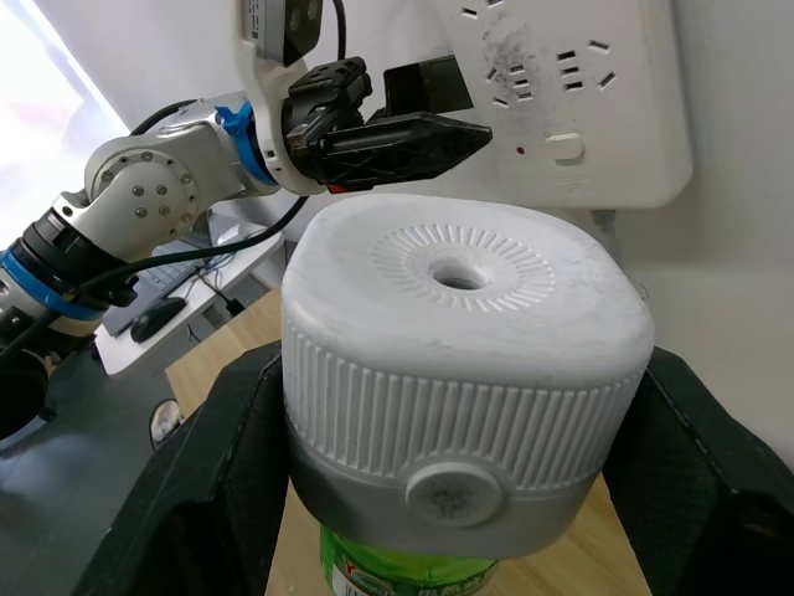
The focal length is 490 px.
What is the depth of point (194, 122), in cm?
27.2
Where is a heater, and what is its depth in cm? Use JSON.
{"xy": [459, 360], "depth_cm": 6.1}
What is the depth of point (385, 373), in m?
0.062
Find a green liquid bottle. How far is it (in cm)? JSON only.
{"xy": [397, 577], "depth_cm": 8.6}
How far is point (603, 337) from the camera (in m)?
0.065
